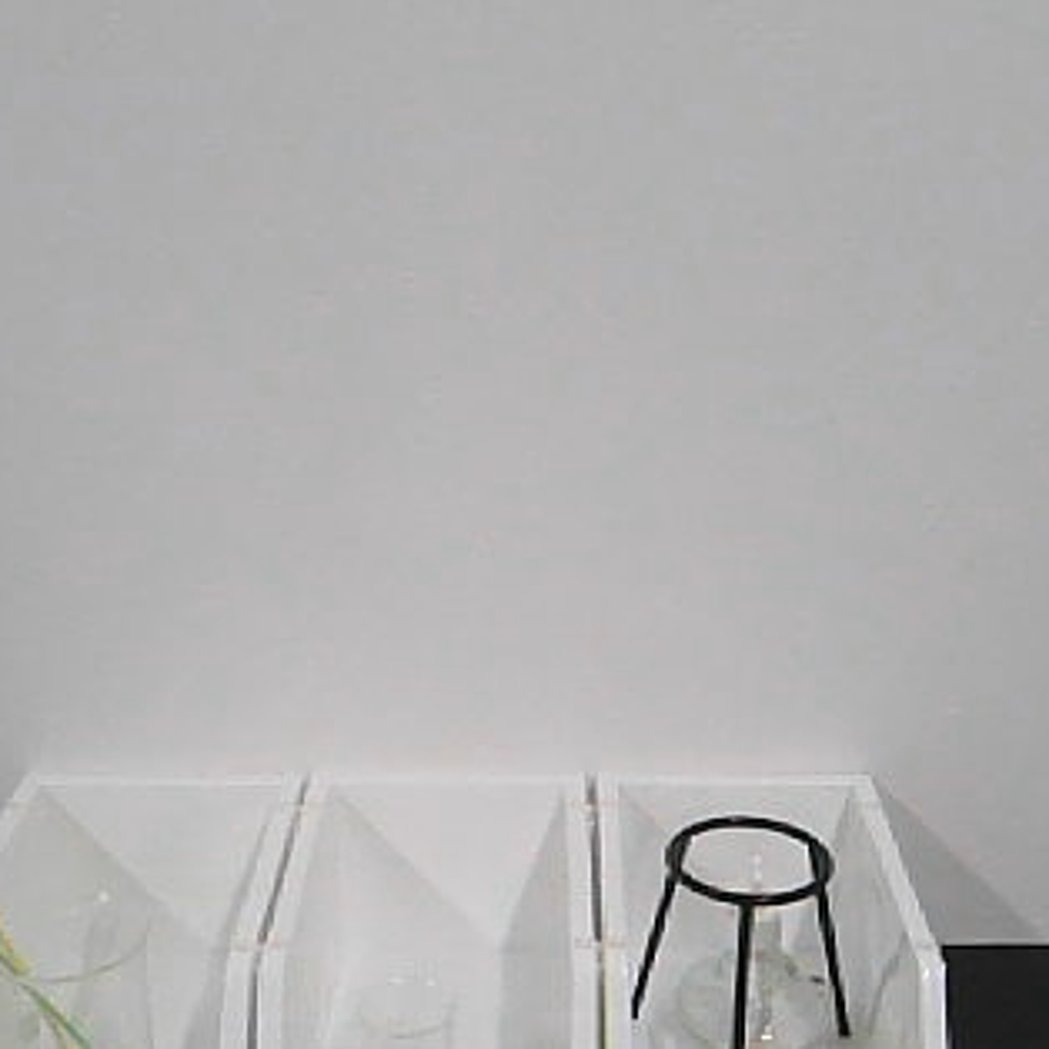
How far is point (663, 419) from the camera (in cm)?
83.4
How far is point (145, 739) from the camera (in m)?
0.905
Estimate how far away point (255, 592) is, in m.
0.871
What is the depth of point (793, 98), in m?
0.772
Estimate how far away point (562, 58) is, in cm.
76.7
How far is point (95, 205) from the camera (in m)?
0.793
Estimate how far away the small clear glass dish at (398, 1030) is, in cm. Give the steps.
True span ≈ 4.9 cm
Edges: (352, 1030), (445, 1030)
Apparent span = 445 − 352 = 93 px
Focal length ≈ 1640 px
Depth = focal length × true span / apparent span = 1640 × 4.9 / 93 = 86.4 cm
